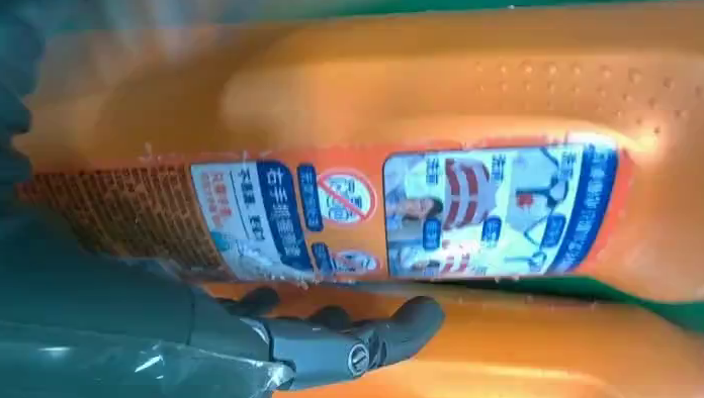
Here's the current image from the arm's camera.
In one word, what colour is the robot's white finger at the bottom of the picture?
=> Grey
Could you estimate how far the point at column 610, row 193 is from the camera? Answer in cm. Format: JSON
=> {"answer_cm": 11.1}
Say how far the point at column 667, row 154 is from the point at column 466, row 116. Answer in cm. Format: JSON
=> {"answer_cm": 4.7}
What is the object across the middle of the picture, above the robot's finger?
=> It is an orange plastic bottle lying on its side, with a printed label.
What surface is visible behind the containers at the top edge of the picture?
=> A green surface
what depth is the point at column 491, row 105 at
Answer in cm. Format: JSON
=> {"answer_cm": 10.3}
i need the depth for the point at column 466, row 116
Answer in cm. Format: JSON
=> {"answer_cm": 10.4}
